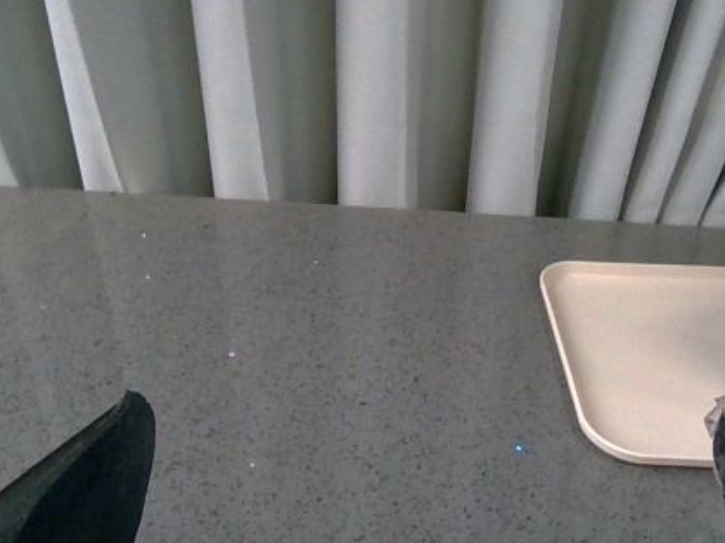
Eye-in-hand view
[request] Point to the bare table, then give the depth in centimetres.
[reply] [334, 370], 47.6cm
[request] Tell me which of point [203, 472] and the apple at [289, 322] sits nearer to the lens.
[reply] There isn't an apple in this view.
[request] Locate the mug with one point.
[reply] No mug in view, so I can't say.
